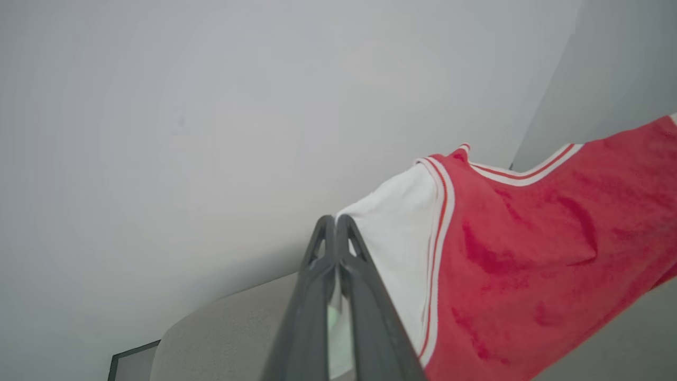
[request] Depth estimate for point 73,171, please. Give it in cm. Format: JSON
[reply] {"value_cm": 37.9}
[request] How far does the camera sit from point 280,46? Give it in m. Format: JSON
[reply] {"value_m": 0.362}
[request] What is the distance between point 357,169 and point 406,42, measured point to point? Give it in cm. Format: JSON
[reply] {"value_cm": 25.5}
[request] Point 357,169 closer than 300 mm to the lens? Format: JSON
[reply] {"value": false}
